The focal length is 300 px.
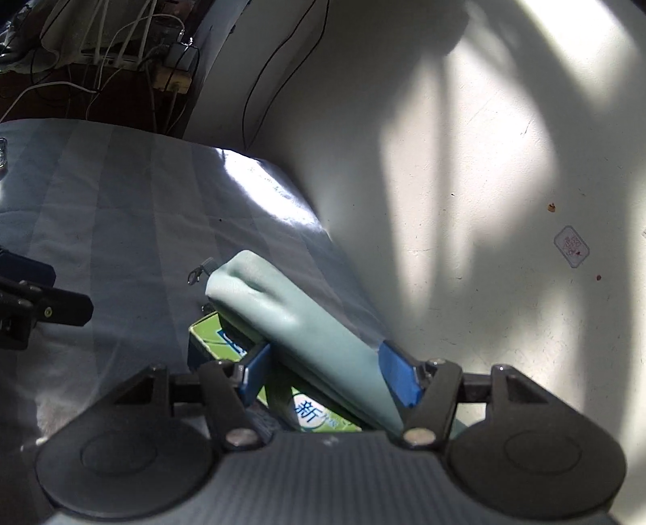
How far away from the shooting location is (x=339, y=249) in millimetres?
408

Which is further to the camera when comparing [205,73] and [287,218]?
[205,73]

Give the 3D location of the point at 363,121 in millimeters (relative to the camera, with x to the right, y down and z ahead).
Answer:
(45, -216, 373)

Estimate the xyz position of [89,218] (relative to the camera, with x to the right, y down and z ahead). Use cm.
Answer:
(-21.3, -5.3, 19.8)

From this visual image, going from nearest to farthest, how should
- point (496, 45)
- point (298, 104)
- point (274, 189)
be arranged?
1. point (496, 45)
2. point (274, 189)
3. point (298, 104)

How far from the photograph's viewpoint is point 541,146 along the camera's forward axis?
21.7cm

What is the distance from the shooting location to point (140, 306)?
18.4 centimetres

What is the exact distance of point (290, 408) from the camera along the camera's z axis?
13.4 cm

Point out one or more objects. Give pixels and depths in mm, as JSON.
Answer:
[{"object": "pale green pouch", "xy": [290, 319], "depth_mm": 146}]

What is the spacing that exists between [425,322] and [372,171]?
198 millimetres

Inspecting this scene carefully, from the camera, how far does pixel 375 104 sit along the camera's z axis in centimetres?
35.8

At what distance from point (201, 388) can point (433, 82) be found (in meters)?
0.381

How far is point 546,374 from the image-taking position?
22.0cm

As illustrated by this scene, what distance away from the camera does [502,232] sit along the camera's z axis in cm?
25.6

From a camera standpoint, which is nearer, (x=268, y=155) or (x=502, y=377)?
(x=502, y=377)

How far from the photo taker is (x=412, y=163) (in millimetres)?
325

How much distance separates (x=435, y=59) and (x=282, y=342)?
1.215 feet

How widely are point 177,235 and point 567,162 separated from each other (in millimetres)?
372
